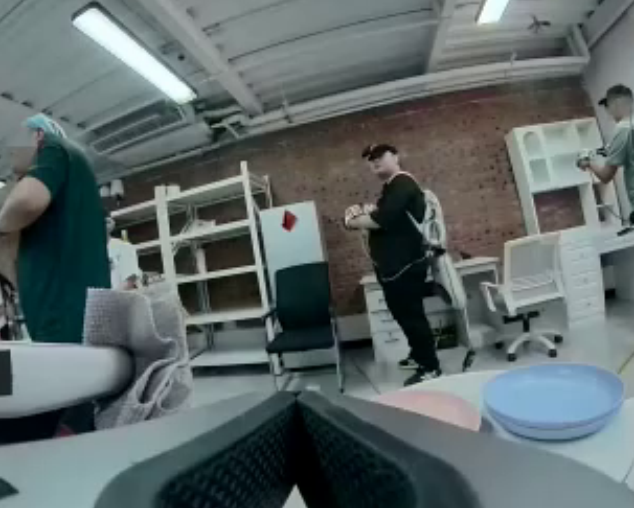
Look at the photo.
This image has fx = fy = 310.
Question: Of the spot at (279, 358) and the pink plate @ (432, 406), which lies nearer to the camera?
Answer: pink plate @ (432, 406)

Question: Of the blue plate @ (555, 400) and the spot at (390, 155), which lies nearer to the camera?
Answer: blue plate @ (555, 400)

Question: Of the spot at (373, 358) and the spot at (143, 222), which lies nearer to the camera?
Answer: spot at (373, 358)

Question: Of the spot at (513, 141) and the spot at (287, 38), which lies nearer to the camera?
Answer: spot at (287, 38)

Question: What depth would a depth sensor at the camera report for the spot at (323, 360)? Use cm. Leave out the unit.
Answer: 270

